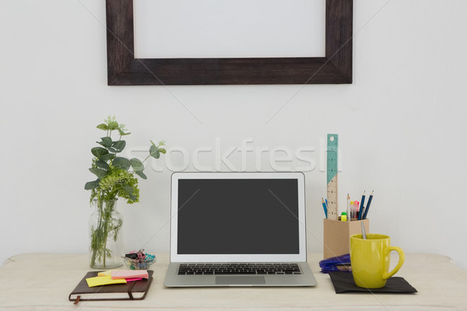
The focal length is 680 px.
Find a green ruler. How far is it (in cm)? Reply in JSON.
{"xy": [332, 176], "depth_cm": 171.3}
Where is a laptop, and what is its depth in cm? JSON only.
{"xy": [238, 230], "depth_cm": 163.8}
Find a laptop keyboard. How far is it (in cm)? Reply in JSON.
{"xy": [239, 269], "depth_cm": 157.1}
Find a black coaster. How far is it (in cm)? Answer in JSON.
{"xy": [350, 285], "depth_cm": 147.5}
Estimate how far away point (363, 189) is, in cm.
181.2
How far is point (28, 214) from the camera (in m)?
1.819
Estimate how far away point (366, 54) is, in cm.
179.7
